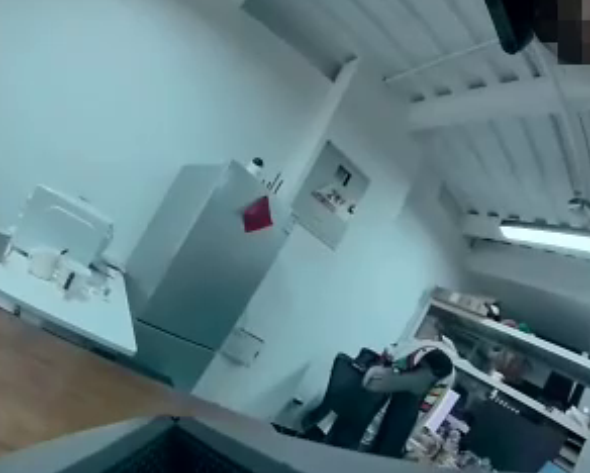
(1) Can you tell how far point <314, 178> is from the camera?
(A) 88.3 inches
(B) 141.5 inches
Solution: A
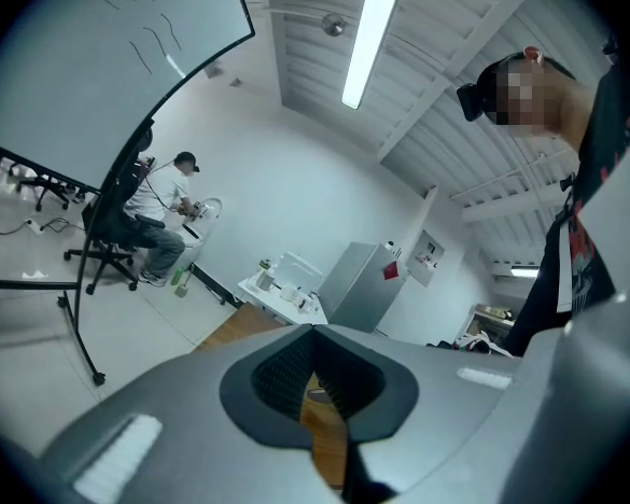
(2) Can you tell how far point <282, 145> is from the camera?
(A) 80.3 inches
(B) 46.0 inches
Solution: A
